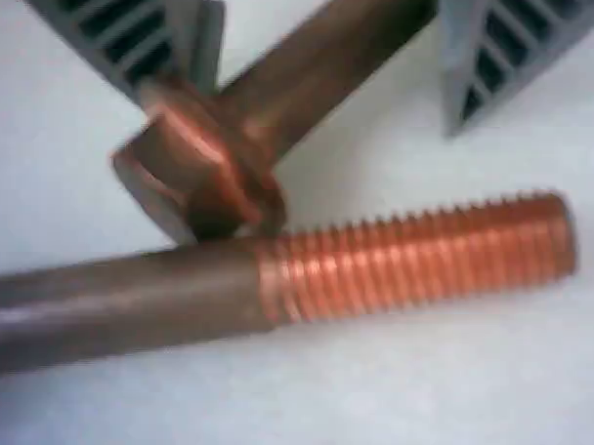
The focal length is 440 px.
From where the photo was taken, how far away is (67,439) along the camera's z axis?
0.475 feet

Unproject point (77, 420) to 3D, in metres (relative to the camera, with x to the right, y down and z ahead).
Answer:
(-0.070, 0.064, 0.142)

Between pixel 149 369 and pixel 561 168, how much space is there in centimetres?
15.0

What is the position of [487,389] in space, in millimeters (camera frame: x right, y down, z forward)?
(64, 56, 148)

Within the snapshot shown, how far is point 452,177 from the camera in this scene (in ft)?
0.458

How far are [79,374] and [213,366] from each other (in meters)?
0.040

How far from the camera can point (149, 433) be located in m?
0.153

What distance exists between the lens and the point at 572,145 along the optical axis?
146 mm

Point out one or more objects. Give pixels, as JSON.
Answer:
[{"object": "short bolt", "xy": [195, 172]}, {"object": "long bolt", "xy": [278, 279]}]

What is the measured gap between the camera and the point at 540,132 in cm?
14.1

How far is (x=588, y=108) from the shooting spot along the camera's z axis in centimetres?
14.2

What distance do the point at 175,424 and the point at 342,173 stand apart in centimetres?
10.4

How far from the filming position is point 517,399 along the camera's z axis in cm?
14.8

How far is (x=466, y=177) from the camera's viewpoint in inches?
5.55

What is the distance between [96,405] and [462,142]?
142mm
